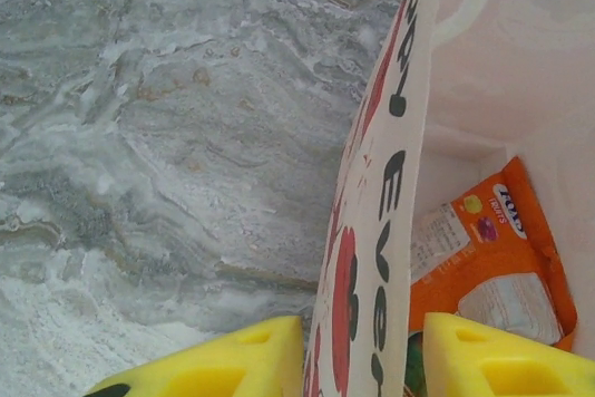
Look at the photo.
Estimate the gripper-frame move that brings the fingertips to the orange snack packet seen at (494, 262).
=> 0.080 m right; 0.088 m down; 0.143 m forward.
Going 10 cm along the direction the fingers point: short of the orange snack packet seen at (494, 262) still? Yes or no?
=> Yes.
